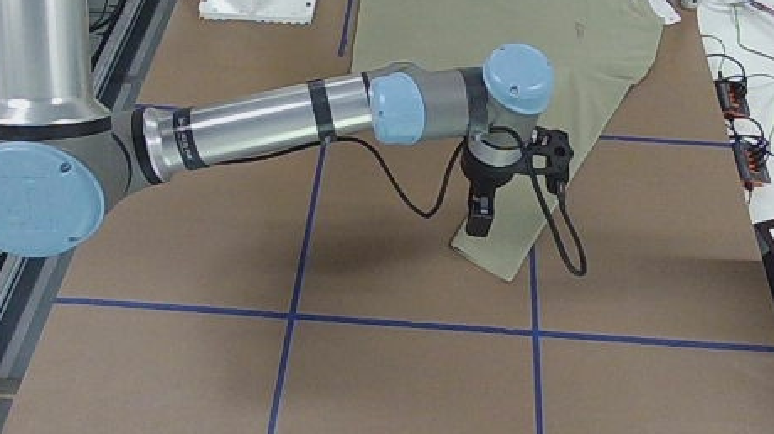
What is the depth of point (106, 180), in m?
0.618
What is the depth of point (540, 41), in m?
1.373
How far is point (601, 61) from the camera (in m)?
1.336
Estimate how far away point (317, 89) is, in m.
0.761
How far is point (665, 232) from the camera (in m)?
1.111
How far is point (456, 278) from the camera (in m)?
1.057
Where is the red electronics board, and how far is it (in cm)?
(731, 93), 137.6 cm
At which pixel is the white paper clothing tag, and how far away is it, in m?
(660, 4), 1.436 m
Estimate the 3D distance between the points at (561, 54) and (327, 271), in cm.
68.6
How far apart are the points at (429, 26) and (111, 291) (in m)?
0.827
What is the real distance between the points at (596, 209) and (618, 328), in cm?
22.0
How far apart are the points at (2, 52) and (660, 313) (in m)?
0.977
